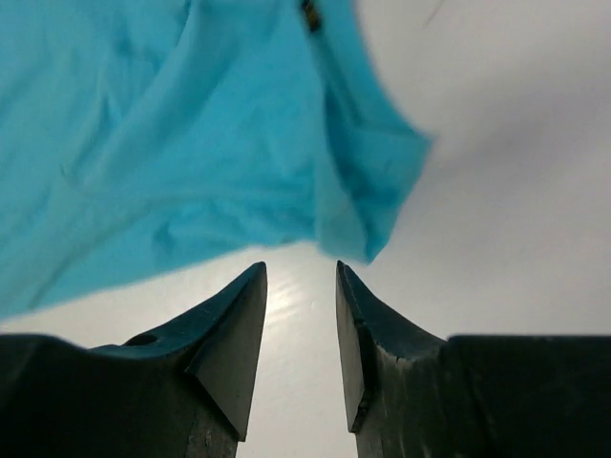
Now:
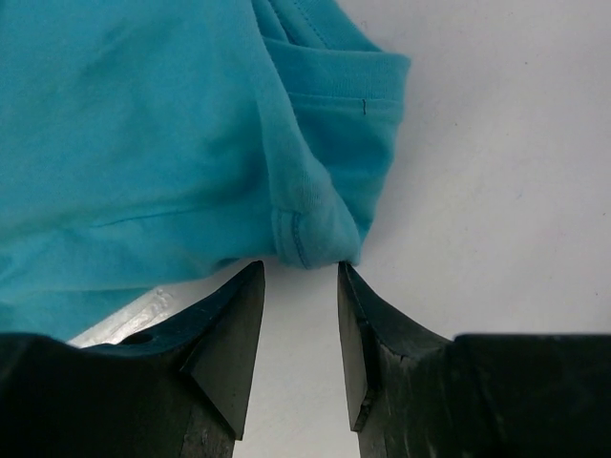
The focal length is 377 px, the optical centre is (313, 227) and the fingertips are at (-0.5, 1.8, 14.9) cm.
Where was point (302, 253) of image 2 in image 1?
[333, 248]
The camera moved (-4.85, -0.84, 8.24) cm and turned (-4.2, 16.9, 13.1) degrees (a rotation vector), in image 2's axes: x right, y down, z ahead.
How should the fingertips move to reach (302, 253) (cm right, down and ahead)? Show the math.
Same point in image 1: (333, 248)
Lens distortion: small
Without the rotation = (333, 248) rotated by (4.2, -16.9, -13.1) degrees = (222, 228)
Parallax in x = 222 - 302 = -80 px
Pixels from centre = 222 - 313 = -91 px
Depth = (focal length * move right - pixels from centre * move ahead) / parallax = (377 * (-4.85) - (-91) * 8.24) / (-80) = (-1828.45 - (-749.84)) / (-80) = -1078.61 / (-80) = 13.5 cm
Right of the camera = (x - centre x) * depth / focal length = (302 - 313) * 13.5 / 377 = -0.4 cm
Down from the camera = (y - centre y) * depth / focal length = (253 - 227) * 13.5 / 377 = 0.9 cm
From the fingertips = (right, down, depth) - fingertips = (-0.4, 0.9, 13.5) - (-0.5, 1.8, 14.9) = (0.1, -0.9, -1.4) cm
Between the fingers? maybe
